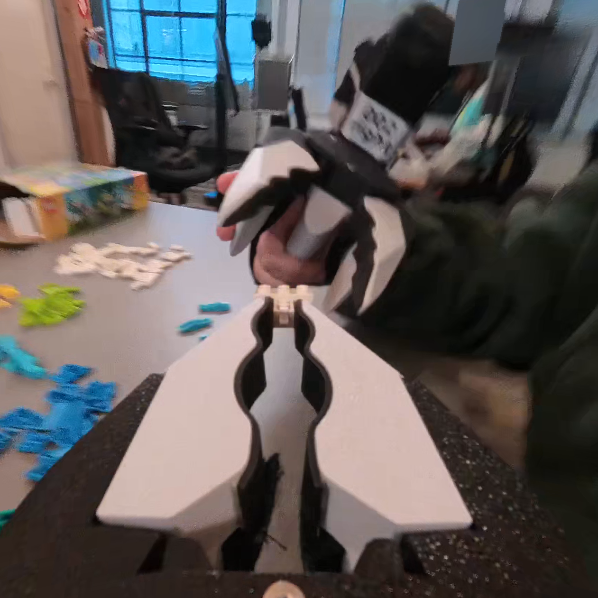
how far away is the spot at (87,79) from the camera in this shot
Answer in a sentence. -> It's roughly 319.4 centimeters from the lens.
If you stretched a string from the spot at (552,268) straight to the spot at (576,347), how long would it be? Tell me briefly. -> roughly 8.3 centimeters
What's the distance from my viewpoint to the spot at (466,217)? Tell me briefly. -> 35.6 centimeters from the camera.
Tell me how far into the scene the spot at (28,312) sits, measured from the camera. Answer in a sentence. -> I'd estimate 34.5 centimeters.
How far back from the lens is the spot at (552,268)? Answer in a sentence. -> The camera is 33.4 centimeters from the spot at (552,268).
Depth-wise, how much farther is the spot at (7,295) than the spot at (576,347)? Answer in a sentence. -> The spot at (7,295) is farther by 9.9 centimeters.
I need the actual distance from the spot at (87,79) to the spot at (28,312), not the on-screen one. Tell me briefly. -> Looks like 364.7 centimeters.
